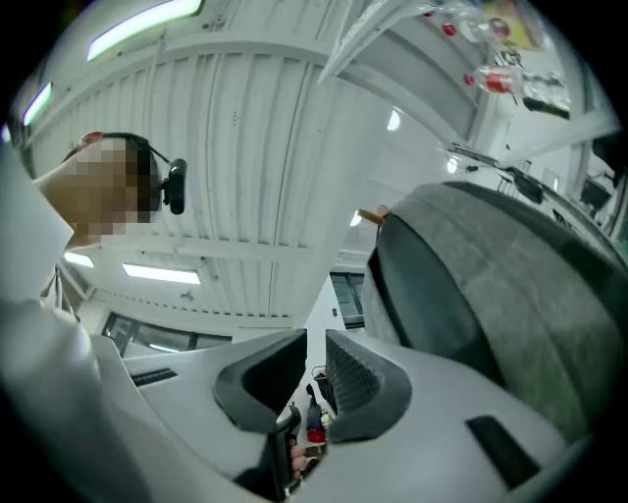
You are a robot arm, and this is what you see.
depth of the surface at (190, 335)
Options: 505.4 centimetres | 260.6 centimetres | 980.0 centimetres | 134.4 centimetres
260.6 centimetres
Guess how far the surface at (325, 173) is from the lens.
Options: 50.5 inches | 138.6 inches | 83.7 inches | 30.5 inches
50.5 inches
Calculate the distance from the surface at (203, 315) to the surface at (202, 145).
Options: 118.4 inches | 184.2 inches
118.4 inches
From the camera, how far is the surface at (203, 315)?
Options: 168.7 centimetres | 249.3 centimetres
249.3 centimetres
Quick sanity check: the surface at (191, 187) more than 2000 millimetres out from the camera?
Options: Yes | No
No
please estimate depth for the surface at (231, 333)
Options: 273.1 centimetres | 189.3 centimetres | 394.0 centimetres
273.1 centimetres
